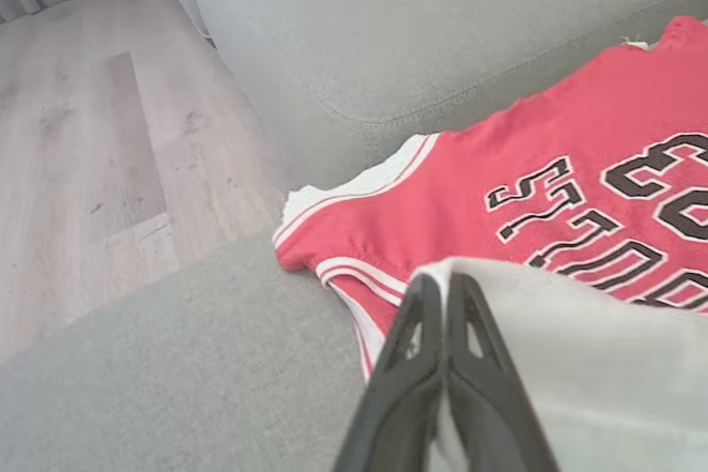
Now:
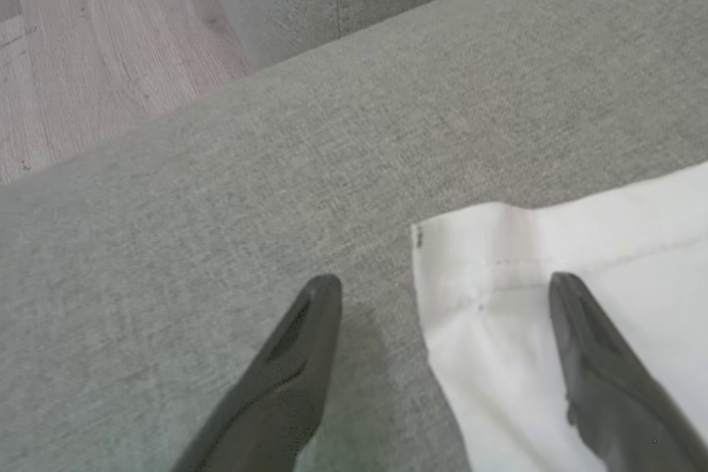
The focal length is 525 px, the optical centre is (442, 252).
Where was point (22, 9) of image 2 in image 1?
[167, 207]
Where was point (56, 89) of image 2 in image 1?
[191, 254]
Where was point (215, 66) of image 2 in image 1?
hidden
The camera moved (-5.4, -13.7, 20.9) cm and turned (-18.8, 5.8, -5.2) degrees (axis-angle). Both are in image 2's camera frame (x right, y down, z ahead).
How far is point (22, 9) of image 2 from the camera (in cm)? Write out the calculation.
Match in image 1: (167, 207)
Lens distortion: too large to triangulate
Depth ≈ 73.1 cm
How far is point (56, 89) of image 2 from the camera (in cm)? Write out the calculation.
Match in image 1: (191, 254)
Lens distortion: too large to triangulate
Depth ≈ 65.4 cm
